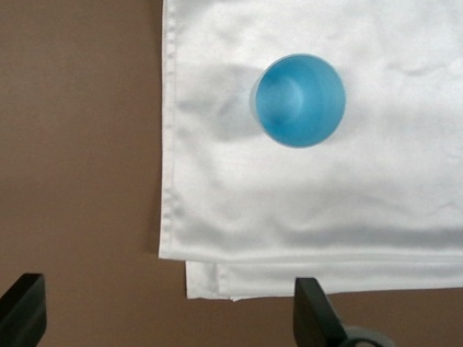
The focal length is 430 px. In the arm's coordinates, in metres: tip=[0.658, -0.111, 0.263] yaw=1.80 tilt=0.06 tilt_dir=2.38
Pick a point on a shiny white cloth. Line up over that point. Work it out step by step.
Shiny white cloth: at (420, 196)
Going straight down, the gripper lands at: (174, 184)
Offset right in the picture ≈ 0.256 m
Offset up in the picture ≈ -0.022 m
Picture right, in the arm's axes = (cos(yaw), sin(yaw)) = (cos(1.80), sin(1.80)) = (-0.227, 0.974)
Picture up, in the arm's axes = (-sin(yaw), cos(yaw)) = (-0.974, -0.227)
Move = offset right × picture right + offset up × picture up = 0.256 × (-0.227, 0.974) + (-0.022) × (-0.974, -0.227) = (-0.037, 0.254) m
New position = tip + move = (0.658, -0.111) + (-0.037, 0.254) = (0.621, 0.143) m
Length of the move = √((-0.037)² + 0.254²) = 0.257 m
Already lined up (within 0.02 m)? 0.257 ≥ 0.02, so no
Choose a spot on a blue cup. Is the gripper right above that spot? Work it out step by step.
Blue cup: at (299, 92)
Going straight down, the gripper lands at: (174, 184)
Offset right in the picture ≈ 0.126 m
Offset up in the picture ≈ 0.089 m
Picture right, in the arm's axes = (cos(yaw), sin(yaw)) = (cos(1.80), sin(1.80)) = (-0.227, 0.974)
Picture up, in the arm's axes = (-sin(yaw), cos(yaw)) = (-0.974, -0.227)
Move = offset right × picture right + offset up × picture up = 0.126 × (-0.227, 0.974) + 0.089 × (-0.974, -0.227) = (-0.115, 0.103) m
New position = tip + move = (0.658, -0.111) + (-0.115, 0.103) = (0.543, -0.008) m
Length of the move = √((-0.115)² + 0.103²) = 0.154 m
Lined up (within 0.02 m)? 0.154 ≥ 0.02, so no
